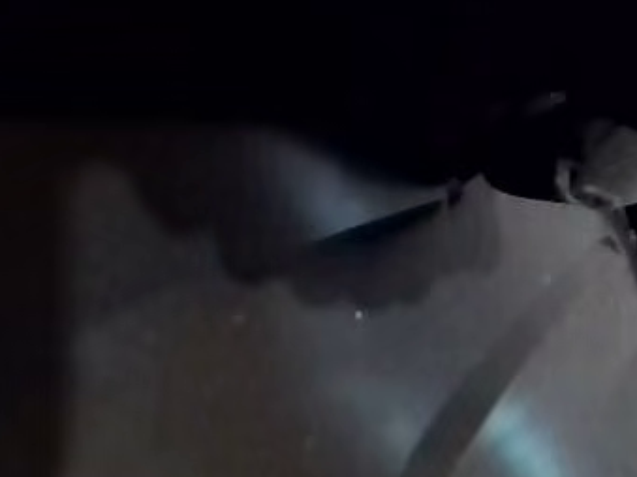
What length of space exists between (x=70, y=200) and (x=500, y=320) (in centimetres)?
8.1

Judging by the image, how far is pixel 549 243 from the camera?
133 millimetres

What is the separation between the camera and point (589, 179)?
0.282ft

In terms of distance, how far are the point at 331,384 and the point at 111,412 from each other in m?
0.03

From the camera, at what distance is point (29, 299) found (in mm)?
66

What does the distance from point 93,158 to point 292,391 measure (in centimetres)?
4.0

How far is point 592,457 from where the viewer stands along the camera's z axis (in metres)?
0.12

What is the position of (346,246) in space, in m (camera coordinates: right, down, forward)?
(0.005, 0.001, 0.095)

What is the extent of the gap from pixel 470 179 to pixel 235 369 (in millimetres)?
57

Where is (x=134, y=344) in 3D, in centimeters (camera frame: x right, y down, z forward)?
(-2.2, 1.3, 7.0)

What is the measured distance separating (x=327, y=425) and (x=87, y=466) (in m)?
0.03

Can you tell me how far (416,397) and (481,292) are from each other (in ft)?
0.10

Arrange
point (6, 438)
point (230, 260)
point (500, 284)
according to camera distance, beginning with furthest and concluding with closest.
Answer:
point (500, 284) > point (230, 260) > point (6, 438)

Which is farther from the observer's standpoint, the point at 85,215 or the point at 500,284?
the point at 500,284

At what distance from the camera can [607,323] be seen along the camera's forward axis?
0.14m

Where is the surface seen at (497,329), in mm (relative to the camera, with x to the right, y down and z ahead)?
(34, 18, 112)

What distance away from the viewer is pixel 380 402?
88 millimetres

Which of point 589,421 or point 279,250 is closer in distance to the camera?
point 279,250

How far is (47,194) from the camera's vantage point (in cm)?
7.2

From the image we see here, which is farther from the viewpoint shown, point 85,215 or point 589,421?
point 589,421

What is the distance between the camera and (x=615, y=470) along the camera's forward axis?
118 millimetres

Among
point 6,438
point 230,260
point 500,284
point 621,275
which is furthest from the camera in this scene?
point 621,275

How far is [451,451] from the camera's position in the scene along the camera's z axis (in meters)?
0.09
